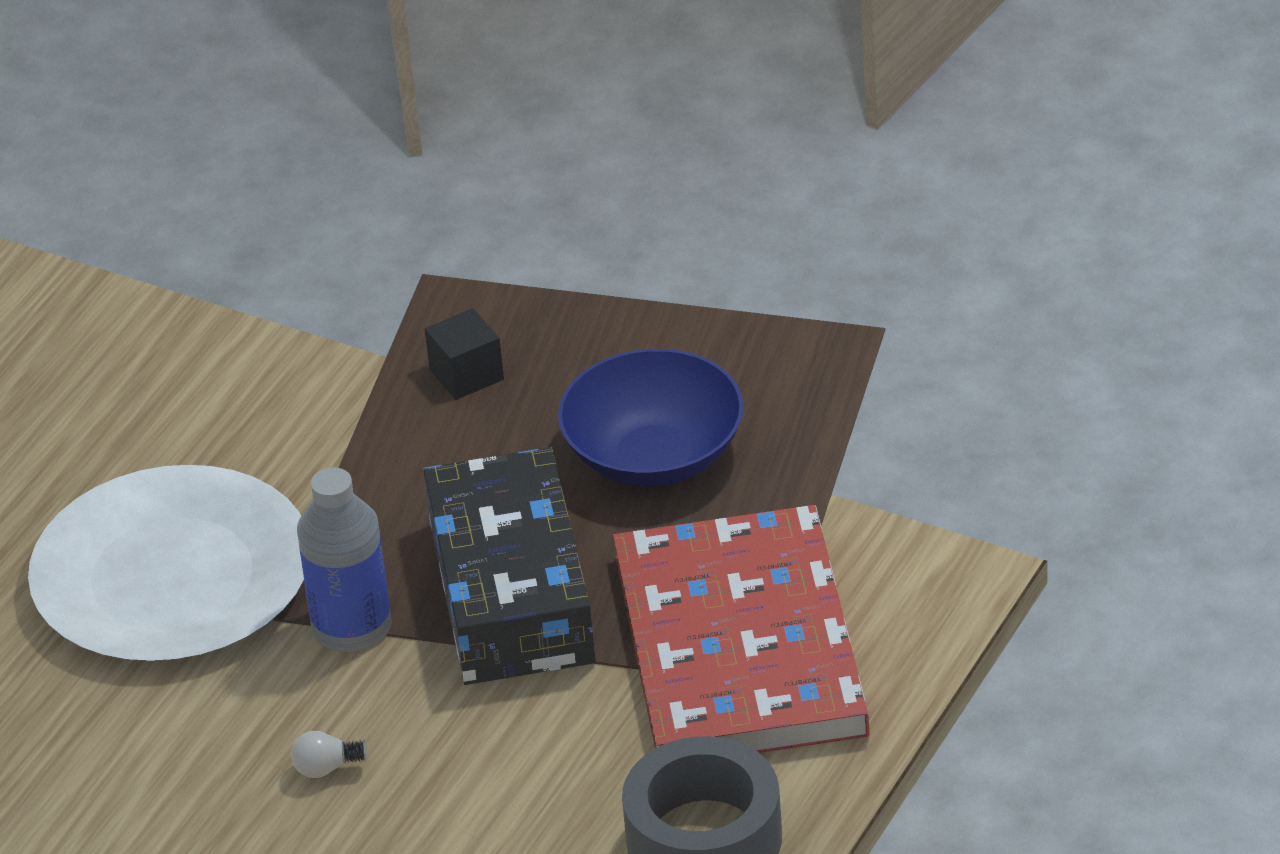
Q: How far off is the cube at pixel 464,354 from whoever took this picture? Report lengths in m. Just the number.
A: 4.03
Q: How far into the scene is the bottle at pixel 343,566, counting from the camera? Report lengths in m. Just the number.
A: 3.79
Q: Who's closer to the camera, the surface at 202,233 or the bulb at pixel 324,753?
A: bulb at pixel 324,753
